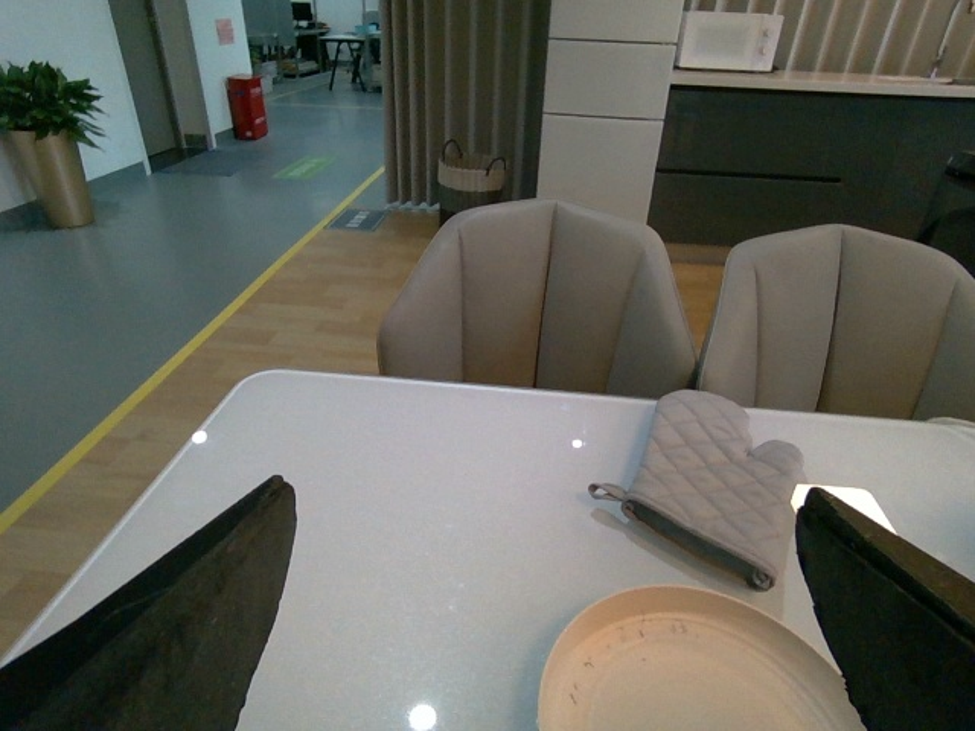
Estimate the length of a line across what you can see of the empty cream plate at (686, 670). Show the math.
True size ≈ 19.3 cm
Edge pixels: (547, 658), (823, 658)
Size in the image = 823 - 547 = 276 px
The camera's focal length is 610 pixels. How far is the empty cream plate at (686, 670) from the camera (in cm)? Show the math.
Depth = focal length · true size / size in the image = 610 · 19.3 / 276 = 42.7 cm
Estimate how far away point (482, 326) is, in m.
0.939
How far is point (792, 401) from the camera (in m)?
0.893
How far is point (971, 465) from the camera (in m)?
0.667
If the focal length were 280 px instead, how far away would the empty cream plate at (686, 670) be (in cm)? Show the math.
Depth = focal length · true size / size in the image = 280 · 19.3 / 276 = 19.6 cm
